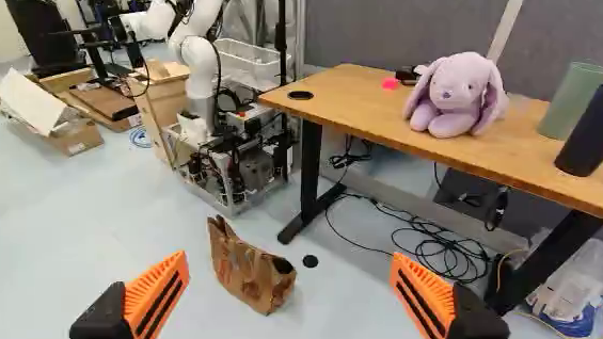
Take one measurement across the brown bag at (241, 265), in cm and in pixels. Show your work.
Real span ≈ 35.6 cm
Edge pixels: (210, 245), (287, 296)
Span in the image = √((287 − 210)² + (296 − 245)²) = 92 px
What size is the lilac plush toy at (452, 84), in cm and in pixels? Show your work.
Real span ≈ 18.2 cm
Edge pixels: (449, 56), (459, 135)
Span in the image = √((459 − 449)² + (135 − 56)²) = 80 px
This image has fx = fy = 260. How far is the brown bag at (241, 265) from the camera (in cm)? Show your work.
Depth = focal length × real span ÷ span in the image = 260 × 35.6 ÷ 92 = 100.6 cm
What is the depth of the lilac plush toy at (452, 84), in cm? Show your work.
Depth = focal length × real span ÷ span in the image = 260 × 18.2 ÷ 80 = 59.1 cm
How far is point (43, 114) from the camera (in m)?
1.712
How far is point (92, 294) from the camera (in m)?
1.057
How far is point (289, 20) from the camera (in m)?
1.295
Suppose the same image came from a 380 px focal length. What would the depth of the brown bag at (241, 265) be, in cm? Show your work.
Depth = focal length × real span ÷ span in the image = 380 × 35.6 ÷ 92 = 147.0 cm
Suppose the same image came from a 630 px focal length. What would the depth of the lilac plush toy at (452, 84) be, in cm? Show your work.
Depth = focal length × real span ÷ span in the image = 630 × 18.2 ÷ 80 = 143.3 cm
